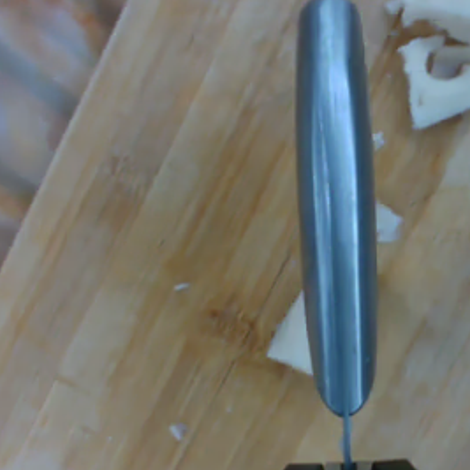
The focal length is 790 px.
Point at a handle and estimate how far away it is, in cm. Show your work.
Pixel: (335, 124)
Edge pixels: (300, 208), (374, 205)
Size in pixels = sqrt((374 - 300)^2 + (208 - 205)^2) = 74 px
Physical size ≈ 1.5 cm
Depth = focal length * physical size / size in pixels = 790 * 1.5 / 74 = 16.0 cm
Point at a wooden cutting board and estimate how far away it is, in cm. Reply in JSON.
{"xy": [111, 359], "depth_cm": 32.5}
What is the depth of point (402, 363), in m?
0.33
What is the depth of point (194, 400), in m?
0.33
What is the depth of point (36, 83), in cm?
32.7
